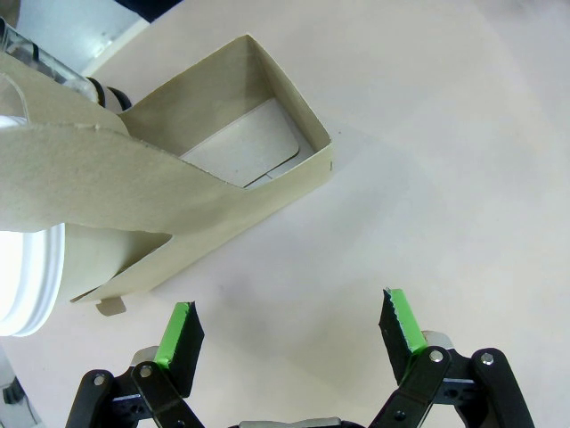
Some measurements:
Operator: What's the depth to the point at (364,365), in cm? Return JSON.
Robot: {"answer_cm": 22.4}
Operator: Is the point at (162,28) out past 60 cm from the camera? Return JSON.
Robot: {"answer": false}
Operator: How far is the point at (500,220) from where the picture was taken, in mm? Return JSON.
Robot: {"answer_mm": 218}
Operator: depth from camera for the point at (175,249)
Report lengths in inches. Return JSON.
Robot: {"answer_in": 7.8}
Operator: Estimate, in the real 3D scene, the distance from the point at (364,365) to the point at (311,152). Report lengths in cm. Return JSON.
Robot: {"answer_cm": 16.8}
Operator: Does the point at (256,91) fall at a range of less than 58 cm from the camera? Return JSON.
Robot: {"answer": true}
